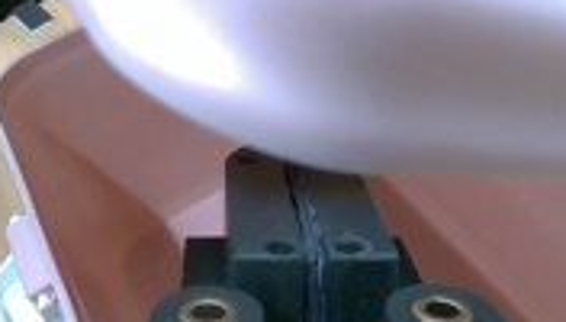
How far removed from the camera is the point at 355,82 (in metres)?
0.081

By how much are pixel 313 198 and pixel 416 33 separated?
0.080ft

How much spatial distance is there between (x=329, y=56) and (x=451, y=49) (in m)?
0.015

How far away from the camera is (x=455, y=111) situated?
0.088 m

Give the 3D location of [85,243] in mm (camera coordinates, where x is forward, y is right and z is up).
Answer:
(313, -90, -37)

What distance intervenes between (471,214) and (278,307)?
23.1 cm

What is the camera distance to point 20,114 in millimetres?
285

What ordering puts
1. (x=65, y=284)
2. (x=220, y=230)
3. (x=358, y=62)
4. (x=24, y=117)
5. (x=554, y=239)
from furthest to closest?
(x=220, y=230), (x=24, y=117), (x=554, y=239), (x=65, y=284), (x=358, y=62)

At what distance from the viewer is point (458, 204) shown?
0.990ft

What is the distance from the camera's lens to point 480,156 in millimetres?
94

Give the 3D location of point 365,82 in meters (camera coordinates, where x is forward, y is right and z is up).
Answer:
(0.081, 0.009, 0.009)

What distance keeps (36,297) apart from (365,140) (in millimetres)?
143

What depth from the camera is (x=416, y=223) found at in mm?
327

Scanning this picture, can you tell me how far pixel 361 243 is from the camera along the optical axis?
0.264ft

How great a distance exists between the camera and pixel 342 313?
3.09 inches

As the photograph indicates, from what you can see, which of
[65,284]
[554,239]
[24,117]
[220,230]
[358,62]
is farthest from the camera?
[220,230]

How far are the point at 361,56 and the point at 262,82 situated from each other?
1.2 centimetres

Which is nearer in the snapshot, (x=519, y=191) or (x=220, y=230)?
(x=519, y=191)

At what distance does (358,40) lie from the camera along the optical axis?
7.9 centimetres

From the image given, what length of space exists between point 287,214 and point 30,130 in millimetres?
231

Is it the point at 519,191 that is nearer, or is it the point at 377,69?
the point at 377,69

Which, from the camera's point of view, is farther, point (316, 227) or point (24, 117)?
point (24, 117)

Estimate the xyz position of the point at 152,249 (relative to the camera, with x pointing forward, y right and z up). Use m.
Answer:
(0.345, -0.065, -0.044)
